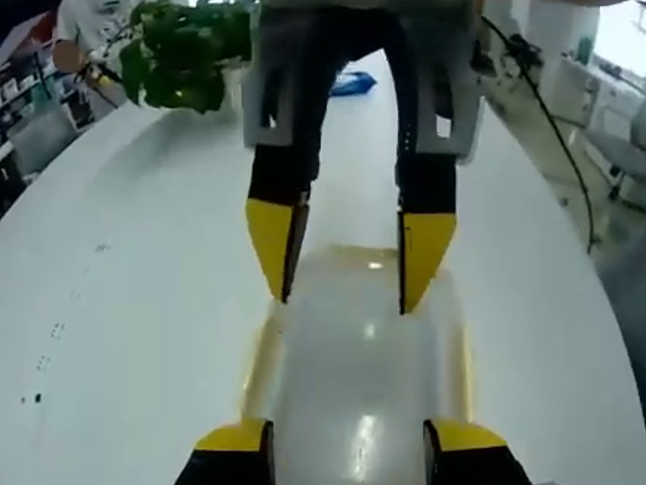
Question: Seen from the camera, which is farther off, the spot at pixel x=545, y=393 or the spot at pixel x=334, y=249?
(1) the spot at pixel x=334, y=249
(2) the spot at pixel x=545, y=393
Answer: (1)

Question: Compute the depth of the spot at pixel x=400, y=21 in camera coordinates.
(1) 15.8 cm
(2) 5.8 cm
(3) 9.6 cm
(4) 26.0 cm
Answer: (3)

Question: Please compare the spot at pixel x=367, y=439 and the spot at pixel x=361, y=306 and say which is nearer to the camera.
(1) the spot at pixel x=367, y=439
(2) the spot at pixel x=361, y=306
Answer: (1)

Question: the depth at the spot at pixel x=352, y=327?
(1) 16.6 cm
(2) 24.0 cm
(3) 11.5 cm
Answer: (2)

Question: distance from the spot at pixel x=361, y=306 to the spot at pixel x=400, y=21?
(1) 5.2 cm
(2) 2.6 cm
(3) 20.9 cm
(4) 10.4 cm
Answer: (3)

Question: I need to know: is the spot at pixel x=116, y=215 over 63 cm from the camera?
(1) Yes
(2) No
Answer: (2)

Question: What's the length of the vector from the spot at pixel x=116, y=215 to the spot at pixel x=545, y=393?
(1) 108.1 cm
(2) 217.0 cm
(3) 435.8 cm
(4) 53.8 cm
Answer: (4)

